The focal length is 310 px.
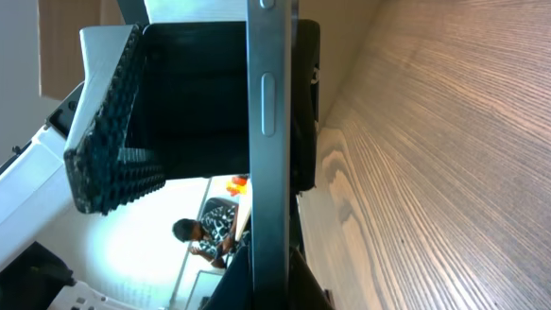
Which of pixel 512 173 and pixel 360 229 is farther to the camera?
pixel 360 229

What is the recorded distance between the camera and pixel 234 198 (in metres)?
2.416

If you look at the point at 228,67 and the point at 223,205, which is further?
the point at 223,205

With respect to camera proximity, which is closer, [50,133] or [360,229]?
[50,133]

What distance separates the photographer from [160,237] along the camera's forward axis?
2641mm

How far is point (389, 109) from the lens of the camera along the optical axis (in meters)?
0.483

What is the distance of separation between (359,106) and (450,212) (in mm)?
328

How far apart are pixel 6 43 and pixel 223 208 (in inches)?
63.98

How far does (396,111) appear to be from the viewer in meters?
0.463

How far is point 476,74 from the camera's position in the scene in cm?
32.8

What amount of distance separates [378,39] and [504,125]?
0.383m

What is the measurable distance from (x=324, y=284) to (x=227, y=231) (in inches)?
76.27

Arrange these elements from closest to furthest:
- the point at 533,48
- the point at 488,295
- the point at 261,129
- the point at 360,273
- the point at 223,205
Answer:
the point at 261,129 < the point at 488,295 < the point at 533,48 < the point at 360,273 < the point at 223,205

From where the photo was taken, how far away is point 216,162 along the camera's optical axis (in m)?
0.140

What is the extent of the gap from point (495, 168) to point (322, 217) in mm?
370

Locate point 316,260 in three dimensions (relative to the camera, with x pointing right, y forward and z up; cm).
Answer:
(7.7, 58.3, -19.9)

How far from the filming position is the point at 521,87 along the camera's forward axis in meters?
0.273

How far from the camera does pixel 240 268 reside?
0.076m

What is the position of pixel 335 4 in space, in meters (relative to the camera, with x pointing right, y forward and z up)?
(0.129, 0.644, 0.321)

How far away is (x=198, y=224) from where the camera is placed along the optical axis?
2393 millimetres

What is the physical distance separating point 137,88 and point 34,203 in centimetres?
19.7

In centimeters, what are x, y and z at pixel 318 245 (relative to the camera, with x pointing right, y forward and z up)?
(8.2, 59.9, -17.5)

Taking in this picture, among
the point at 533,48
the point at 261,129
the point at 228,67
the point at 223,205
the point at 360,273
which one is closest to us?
the point at 261,129
